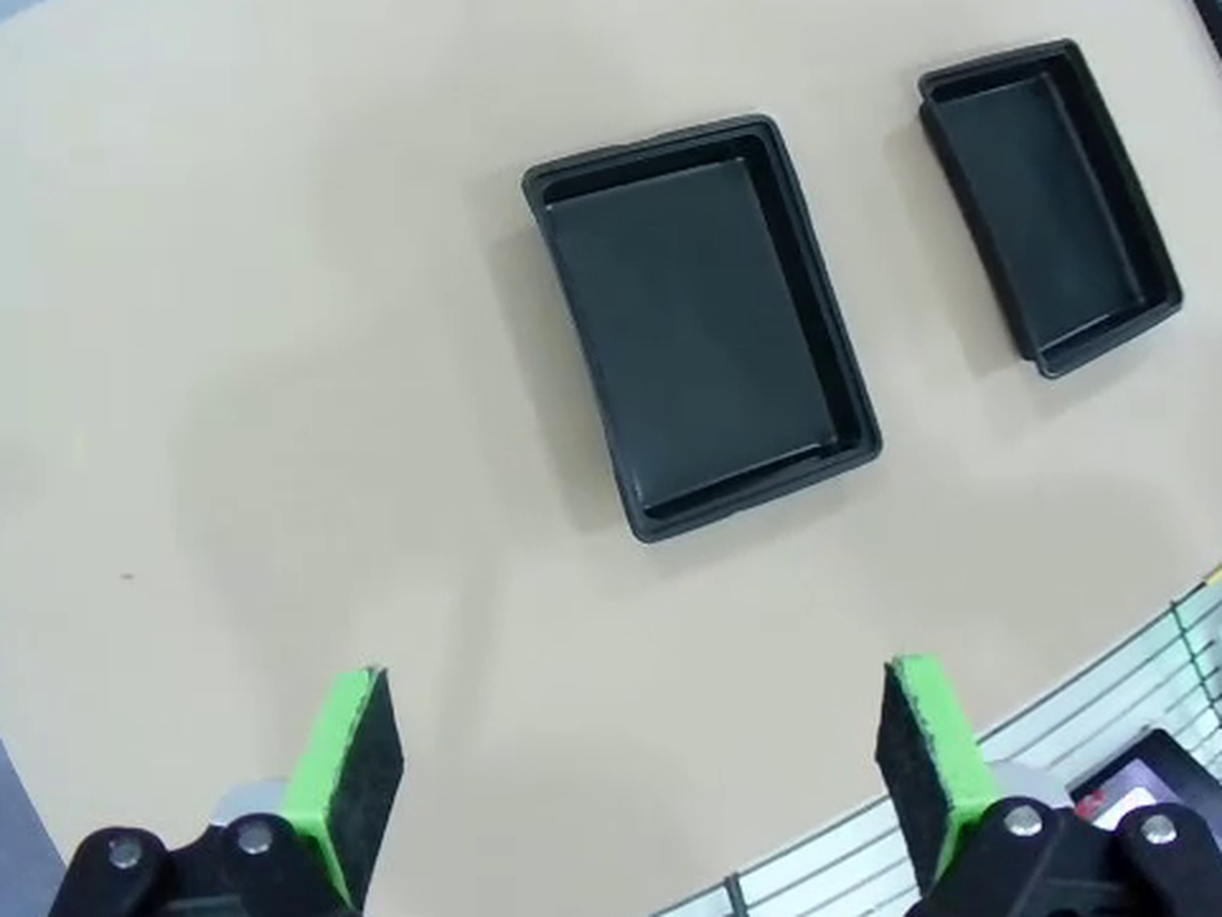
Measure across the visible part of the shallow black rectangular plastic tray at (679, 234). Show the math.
Physical size ≈ 18.8 cm
Edge pixels: (648, 142), (761, 501)
Size in pixels = √((761 - 648)² + (501 - 142)²) = 376 px
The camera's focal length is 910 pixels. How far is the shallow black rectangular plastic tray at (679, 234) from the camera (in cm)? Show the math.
Distance from the camera = focal length × physical size / size in pixels = 910 × 18.8 / 376 = 45.5 cm
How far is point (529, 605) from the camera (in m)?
0.446
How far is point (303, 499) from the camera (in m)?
0.425
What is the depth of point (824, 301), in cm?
46.2
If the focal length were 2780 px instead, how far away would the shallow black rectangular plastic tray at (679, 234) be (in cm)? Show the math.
Distance from the camera = focal length × physical size / size in pixels = 2780 × 18.8 / 376 = 139.0 cm
